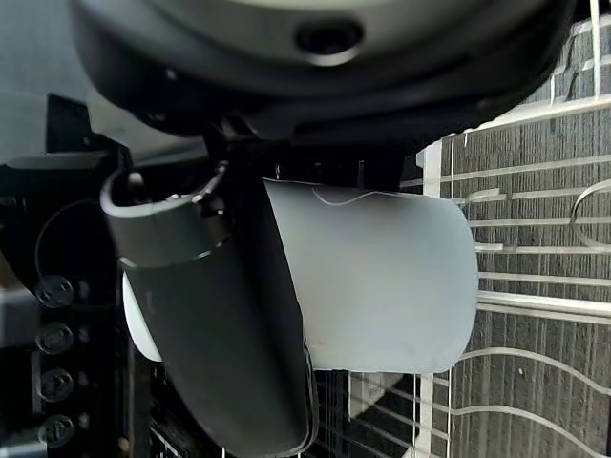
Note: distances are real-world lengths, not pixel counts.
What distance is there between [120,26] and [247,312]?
59 mm

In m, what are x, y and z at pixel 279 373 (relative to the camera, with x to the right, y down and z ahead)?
(-0.007, 0.038, 0.081)

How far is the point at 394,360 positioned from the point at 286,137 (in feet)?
0.28

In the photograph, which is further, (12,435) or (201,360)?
(12,435)

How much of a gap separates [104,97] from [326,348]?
0.09 metres

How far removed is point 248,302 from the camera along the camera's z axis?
2.67 inches

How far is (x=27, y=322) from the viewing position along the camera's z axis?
138mm

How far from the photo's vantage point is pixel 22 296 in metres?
0.14

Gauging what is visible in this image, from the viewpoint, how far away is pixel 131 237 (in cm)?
6.1

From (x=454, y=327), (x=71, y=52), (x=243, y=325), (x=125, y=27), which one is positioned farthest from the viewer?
(x=71, y=52)

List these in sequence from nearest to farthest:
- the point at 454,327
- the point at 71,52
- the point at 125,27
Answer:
the point at 125,27
the point at 454,327
the point at 71,52

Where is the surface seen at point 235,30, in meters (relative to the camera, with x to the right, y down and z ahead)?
(-0.010, -0.032, 0.044)

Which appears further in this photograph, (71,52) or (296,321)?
(71,52)

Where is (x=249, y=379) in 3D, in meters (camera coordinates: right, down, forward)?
(-0.015, 0.039, 0.079)

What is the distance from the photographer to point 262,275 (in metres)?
0.07

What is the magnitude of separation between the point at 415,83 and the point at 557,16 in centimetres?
2.2

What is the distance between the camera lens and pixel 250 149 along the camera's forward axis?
6.7 cm

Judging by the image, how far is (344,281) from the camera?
97 mm

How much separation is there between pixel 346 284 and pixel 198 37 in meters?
0.08

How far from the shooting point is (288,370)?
8.2 centimetres

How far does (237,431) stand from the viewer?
0.291ft

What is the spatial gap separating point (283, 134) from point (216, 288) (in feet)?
0.12
